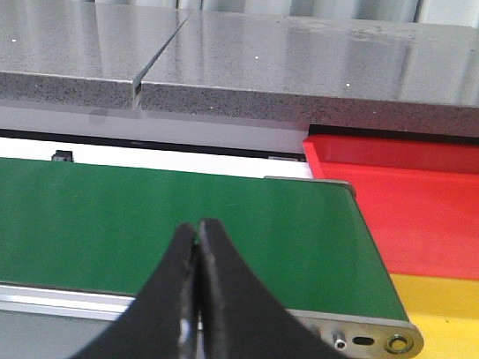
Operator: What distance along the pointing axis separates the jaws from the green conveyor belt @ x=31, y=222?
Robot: 17.4 cm.
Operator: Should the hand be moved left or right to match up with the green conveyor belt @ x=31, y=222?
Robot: Left.
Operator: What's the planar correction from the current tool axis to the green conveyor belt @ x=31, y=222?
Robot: Left by 12.1 cm, then down by 9.7 cm.
